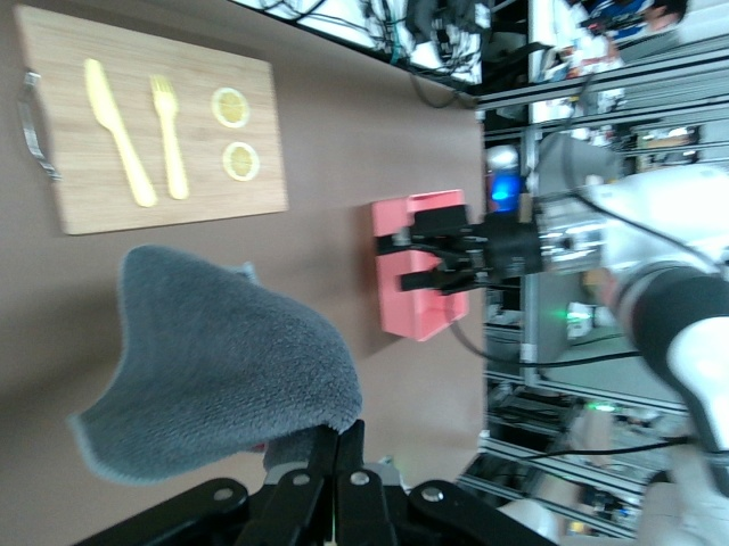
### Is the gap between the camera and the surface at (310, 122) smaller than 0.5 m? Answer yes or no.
no

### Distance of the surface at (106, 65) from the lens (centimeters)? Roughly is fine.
approx. 53 cm

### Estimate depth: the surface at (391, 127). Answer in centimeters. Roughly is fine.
approx. 102 cm

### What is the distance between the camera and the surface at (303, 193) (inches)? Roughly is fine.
approx. 32 in

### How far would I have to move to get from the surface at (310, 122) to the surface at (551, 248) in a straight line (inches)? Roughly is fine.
approx. 21 in

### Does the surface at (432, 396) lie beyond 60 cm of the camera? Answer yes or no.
yes

